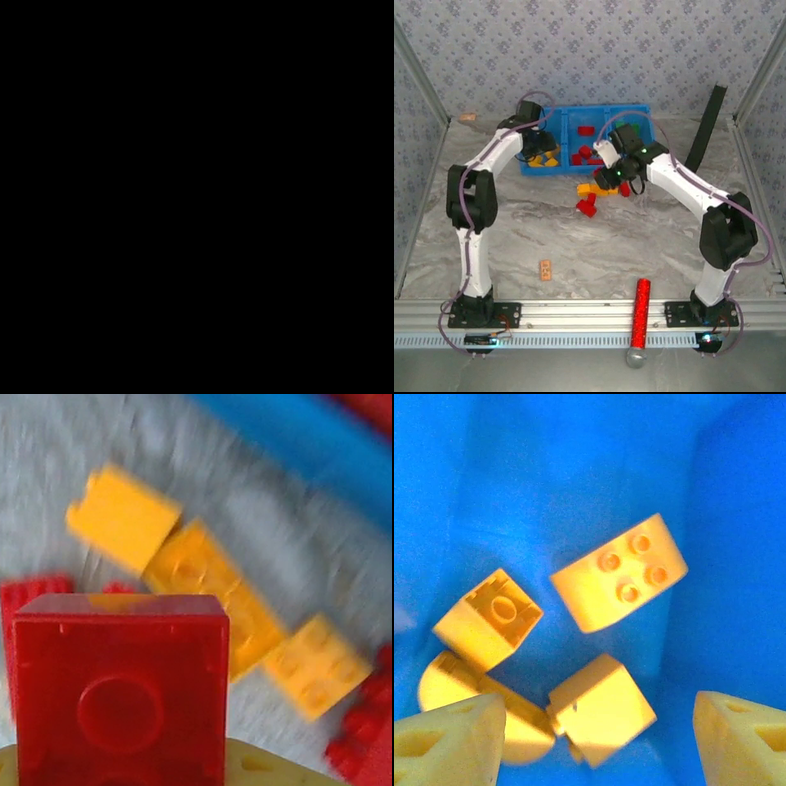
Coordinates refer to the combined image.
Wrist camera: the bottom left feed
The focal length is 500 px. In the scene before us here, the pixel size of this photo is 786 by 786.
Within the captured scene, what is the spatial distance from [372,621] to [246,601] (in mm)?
61

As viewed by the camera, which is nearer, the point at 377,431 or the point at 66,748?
the point at 66,748

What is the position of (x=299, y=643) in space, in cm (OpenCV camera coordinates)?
(4.2, 2.2, 21.4)

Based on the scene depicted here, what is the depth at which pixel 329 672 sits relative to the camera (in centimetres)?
21.3

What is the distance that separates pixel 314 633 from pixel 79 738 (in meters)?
0.163

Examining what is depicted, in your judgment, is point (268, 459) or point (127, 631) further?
point (268, 459)

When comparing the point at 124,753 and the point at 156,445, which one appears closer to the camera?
the point at 124,753

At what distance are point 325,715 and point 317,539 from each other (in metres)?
0.079

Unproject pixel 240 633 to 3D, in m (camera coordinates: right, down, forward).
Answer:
(0.018, 0.018, 0.212)

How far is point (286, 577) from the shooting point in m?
0.236

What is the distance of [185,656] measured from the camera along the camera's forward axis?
0.065 meters

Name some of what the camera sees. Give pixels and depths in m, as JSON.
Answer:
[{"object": "red brick", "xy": [119, 721], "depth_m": 0.064}]

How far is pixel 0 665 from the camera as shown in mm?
231

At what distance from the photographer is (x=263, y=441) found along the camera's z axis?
0.210 meters

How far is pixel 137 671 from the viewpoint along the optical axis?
64 millimetres

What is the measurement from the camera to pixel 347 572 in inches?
9.30

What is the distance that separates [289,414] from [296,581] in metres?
0.078

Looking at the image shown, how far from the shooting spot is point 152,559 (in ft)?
0.698
